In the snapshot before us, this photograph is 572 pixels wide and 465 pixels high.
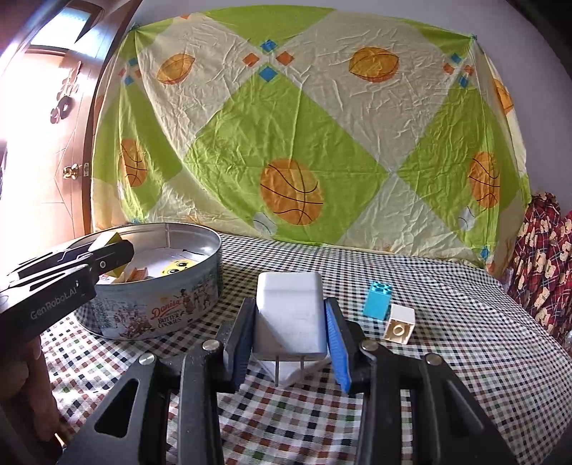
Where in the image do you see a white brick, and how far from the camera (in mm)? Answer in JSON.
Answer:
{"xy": [400, 324], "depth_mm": 219}

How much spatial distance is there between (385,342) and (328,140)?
43.6 cm

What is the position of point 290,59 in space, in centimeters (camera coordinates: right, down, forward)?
(0.5, -47.7, 40.9)

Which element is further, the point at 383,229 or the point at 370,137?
the point at 383,229

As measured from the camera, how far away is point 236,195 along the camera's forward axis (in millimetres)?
546

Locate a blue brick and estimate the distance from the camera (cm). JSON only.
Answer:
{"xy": [376, 299], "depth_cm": 26.6}

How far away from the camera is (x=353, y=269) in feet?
1.43

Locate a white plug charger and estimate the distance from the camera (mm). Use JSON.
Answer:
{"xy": [290, 315], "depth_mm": 106}

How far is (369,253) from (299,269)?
0.23m

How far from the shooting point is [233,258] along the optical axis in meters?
0.44

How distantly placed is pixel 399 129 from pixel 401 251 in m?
0.32

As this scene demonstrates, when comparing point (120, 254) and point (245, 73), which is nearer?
point (120, 254)

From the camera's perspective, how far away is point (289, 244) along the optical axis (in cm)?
56.5

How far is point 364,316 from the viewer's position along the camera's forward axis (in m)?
0.28

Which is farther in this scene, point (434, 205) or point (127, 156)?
point (127, 156)

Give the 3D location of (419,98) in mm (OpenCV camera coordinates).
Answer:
(338, -380, 394)

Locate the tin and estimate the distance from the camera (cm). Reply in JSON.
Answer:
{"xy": [161, 308], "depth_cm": 18.8}

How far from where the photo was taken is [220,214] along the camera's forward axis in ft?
1.91

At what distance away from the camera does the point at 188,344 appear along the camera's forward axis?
0.627ft

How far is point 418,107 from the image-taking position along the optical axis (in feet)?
1.32

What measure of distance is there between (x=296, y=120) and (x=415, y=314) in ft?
1.55
